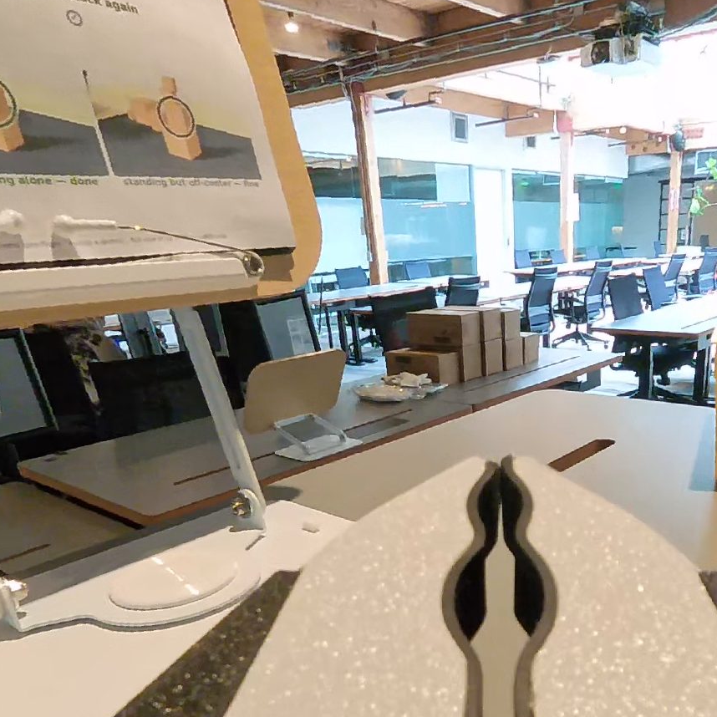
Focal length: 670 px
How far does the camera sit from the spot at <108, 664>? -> 11.9 inches
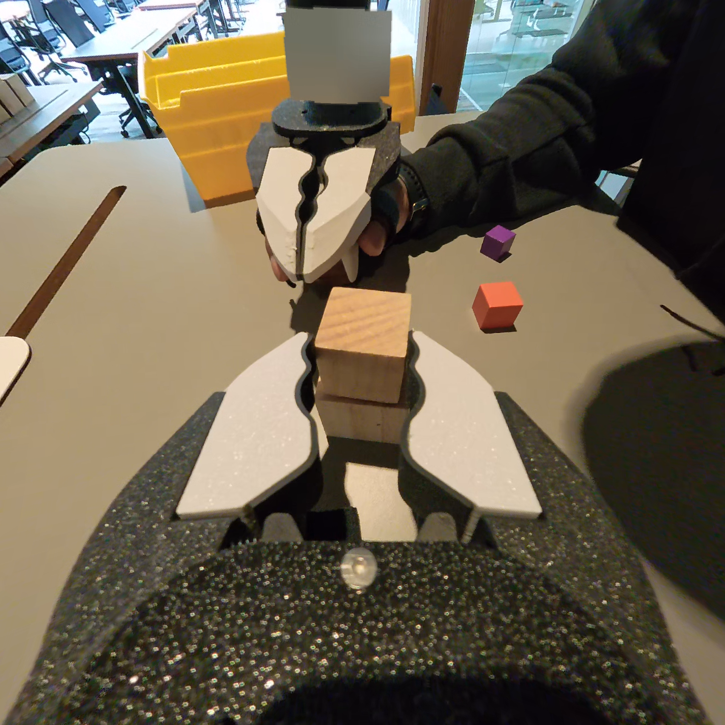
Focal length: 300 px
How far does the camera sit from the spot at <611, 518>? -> 2.5 inches
